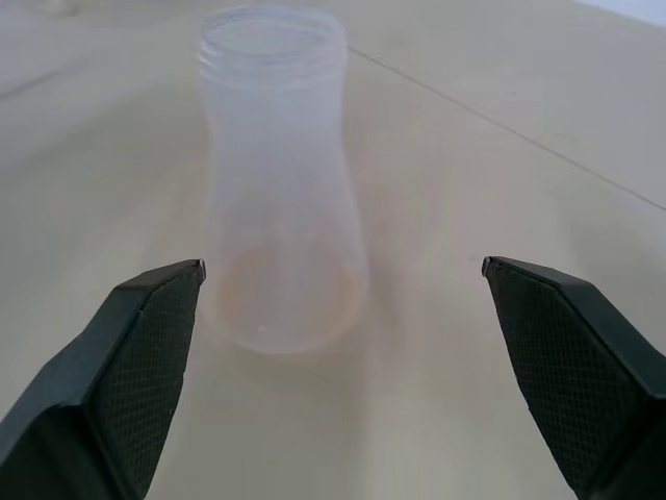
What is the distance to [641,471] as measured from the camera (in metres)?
0.057

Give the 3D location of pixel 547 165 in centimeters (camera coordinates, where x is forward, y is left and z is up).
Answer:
(28.9, -15.6, 6.0)

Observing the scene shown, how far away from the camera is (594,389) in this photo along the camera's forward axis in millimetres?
63

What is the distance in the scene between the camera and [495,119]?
32.2 cm

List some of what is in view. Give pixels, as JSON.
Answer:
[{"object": "bottle", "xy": [282, 188]}]

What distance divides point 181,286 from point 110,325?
2.2 centimetres

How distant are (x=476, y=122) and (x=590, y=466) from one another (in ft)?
0.969

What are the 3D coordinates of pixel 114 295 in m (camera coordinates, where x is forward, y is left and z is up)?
(0.072, 0.038, -0.008)

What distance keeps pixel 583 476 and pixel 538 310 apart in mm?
28

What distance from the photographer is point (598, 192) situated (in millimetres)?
274

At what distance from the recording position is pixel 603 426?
0.201 ft

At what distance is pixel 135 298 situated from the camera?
0.070 meters

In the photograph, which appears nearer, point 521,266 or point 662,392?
point 662,392

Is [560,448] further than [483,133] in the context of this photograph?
No

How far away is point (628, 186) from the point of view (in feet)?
0.911

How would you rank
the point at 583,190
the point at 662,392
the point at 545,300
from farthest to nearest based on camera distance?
the point at 583,190
the point at 545,300
the point at 662,392

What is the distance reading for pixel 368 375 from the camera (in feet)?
0.566
